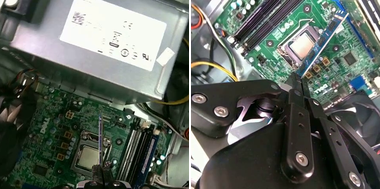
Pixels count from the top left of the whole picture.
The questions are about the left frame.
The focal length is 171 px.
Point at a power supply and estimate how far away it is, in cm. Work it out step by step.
Position in the image: (113, 38)
Opposite edges: (23, 51), (177, 51)
Size in pixels = 177 − 23 = 154 px
True size ≈ 12.6 cm
Distance = focal length × true size ÷ size in pixels = 171 × 12.6 ÷ 154 = 14.0 cm
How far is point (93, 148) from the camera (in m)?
0.271
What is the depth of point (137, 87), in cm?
13.8
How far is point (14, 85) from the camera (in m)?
0.205
